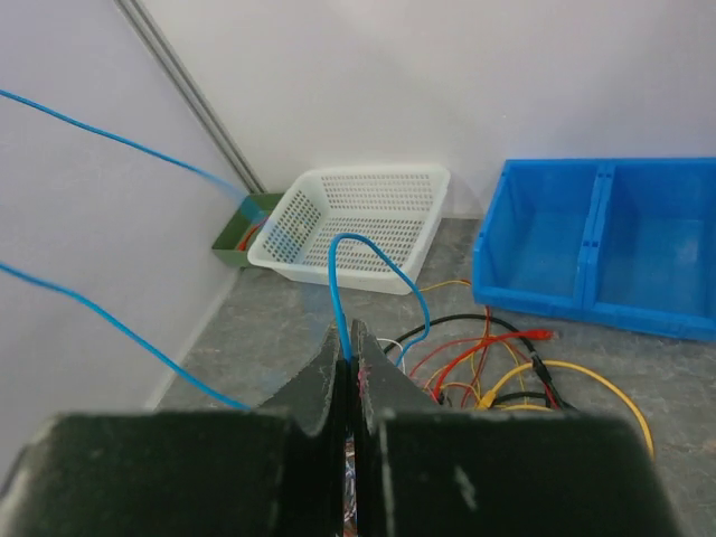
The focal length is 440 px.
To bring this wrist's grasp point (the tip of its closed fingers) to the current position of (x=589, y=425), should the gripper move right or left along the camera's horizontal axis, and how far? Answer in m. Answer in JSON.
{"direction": "right", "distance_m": 0.020}

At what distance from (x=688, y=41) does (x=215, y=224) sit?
0.884 metres

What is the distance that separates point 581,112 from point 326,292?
519mm

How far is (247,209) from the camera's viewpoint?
3.542 feet

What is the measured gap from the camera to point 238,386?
0.782 metres

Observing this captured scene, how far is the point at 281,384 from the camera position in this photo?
75.1 cm

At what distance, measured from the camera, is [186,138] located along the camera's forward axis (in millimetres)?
917

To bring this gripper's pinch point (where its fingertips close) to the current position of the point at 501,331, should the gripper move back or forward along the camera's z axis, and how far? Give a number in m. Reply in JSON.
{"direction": "forward", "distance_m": 0.511}

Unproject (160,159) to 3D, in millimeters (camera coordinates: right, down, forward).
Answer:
(-392, -221, 872)

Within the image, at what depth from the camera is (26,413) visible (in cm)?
71.5

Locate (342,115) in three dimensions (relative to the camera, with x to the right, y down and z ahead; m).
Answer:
(-0.024, -0.283, 0.804)

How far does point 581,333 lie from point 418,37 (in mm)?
484

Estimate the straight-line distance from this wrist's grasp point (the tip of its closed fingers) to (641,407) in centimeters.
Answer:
53.8

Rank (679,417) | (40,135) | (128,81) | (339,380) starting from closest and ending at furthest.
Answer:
(339,380) < (679,417) < (40,135) < (128,81)

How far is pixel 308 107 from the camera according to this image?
822mm

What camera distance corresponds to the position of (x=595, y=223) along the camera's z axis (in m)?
0.585

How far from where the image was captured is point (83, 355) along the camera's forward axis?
0.781m

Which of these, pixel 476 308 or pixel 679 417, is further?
pixel 476 308

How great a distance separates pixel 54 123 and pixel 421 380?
0.719m

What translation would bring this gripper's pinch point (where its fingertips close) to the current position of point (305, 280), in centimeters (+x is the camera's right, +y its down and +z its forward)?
(-9.7, 0.0, 72.0)

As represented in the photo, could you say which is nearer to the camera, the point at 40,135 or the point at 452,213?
the point at 40,135

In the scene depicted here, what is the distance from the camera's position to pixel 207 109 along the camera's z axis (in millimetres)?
930

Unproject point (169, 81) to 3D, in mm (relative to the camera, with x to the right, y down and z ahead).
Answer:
(-374, -379, 871)

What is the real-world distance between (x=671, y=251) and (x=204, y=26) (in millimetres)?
848

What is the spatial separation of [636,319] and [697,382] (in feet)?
0.318

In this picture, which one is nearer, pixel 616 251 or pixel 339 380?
pixel 339 380

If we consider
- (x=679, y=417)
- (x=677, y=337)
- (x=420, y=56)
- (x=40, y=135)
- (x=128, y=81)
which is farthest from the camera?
(x=128, y=81)
